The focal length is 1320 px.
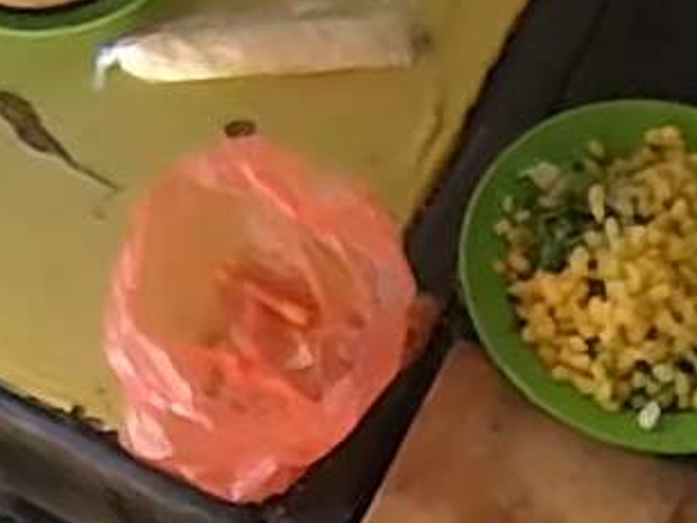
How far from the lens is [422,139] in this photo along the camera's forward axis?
0.851 meters

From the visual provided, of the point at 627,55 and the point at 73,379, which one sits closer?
the point at 73,379

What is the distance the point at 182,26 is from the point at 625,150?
292 millimetres

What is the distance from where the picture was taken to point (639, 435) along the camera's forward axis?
28.66 inches

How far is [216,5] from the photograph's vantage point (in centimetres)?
88.7

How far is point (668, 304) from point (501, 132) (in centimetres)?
17.1

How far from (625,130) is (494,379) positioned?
18.1 centimetres

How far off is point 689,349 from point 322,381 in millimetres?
202

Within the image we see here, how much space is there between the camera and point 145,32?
85.7 centimetres

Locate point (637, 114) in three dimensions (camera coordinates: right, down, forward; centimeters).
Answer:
(17.1, -8.7, 81.4)

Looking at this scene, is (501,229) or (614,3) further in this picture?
(614,3)

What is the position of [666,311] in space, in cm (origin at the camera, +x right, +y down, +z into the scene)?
(17.1, 2.8, 73.3)

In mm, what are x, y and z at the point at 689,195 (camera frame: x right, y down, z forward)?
(192, -36, 772)

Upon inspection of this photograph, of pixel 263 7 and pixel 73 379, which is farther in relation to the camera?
pixel 263 7

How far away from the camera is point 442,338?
767 mm

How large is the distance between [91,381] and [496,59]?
336 mm

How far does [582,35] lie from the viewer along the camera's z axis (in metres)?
0.866

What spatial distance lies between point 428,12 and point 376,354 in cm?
29.5

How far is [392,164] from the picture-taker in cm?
84.5

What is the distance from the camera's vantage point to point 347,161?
0.846 m

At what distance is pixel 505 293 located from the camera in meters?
0.758
